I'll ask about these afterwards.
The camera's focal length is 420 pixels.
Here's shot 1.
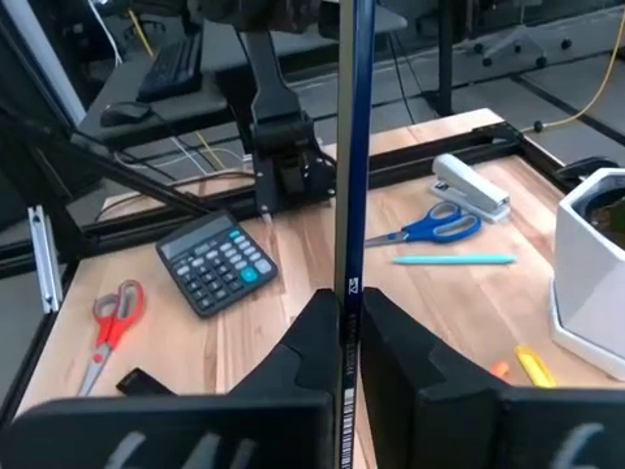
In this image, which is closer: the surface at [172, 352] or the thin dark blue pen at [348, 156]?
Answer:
thin dark blue pen at [348, 156]
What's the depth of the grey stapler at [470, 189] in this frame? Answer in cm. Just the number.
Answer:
58.4
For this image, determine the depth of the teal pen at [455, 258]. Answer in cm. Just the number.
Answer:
52.8
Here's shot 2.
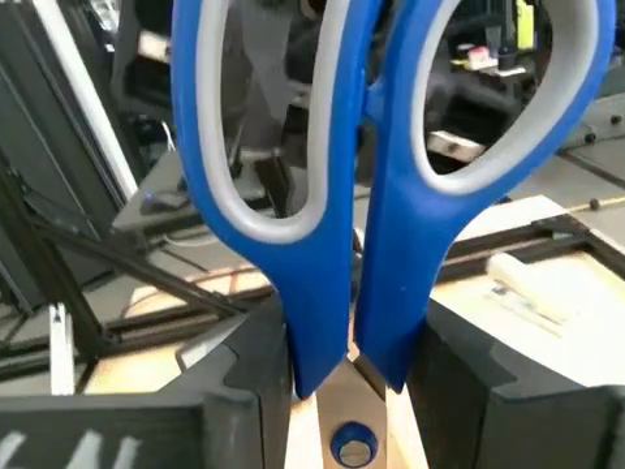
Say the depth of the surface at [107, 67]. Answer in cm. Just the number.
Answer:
336.0
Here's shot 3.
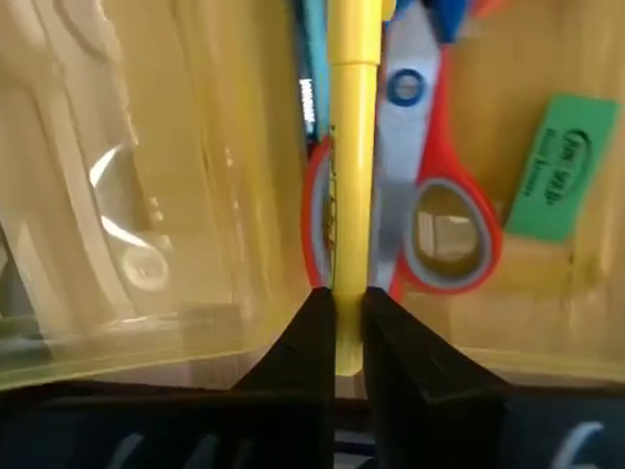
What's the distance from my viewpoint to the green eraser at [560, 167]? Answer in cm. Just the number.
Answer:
13.2
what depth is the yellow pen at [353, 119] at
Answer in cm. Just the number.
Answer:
8.8
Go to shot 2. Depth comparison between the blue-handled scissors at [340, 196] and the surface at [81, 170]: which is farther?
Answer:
surface at [81, 170]
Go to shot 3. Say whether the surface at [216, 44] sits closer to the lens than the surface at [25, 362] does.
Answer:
Yes.
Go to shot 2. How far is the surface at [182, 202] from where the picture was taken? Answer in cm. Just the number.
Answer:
92.4
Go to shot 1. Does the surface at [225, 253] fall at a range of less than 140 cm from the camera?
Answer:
Yes.
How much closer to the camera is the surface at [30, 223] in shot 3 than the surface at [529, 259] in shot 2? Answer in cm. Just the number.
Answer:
38.7
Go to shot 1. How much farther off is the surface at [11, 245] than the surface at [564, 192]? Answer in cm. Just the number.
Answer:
12.1
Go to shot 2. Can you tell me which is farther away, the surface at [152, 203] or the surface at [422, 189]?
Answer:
surface at [152, 203]
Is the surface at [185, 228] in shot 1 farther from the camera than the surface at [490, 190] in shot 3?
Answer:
Yes.
